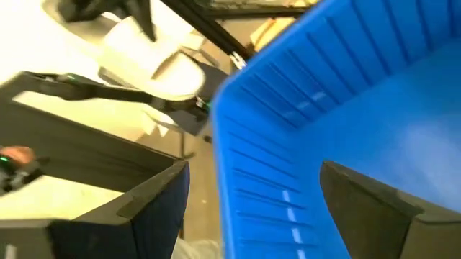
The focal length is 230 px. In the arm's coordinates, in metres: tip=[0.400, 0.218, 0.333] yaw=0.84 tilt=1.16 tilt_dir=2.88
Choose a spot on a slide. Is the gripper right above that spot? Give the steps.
Slide: at (147, 53)
Spot straight below the gripper: (423, 244)
Error right in the image ≈ -0.151 m
Error up in the image ≈ 0.203 m
Image right, in the arm's axes = (cos(yaw), sin(yaw)) = (cos(0.84), sin(0.84)) = (0.667, 0.745)
Image up, in the arm's axes = (-sin(yaw), cos(yaw)) = (-0.745, 0.667)
Move = error right × image right + error up × image up = -0.151 × (0.667, 0.745) + 0.203 × (-0.745, 0.667) = (-0.252, 0.023) m
New position = tip + move = (0.400, 0.218) + (-0.252, 0.023) = (0.148, 0.241) m
Length of the move = √((-0.252)² + 0.023²) = 0.253 m
Lined up (within 0.02 m)? 0.253 ≥ 0.02, so no
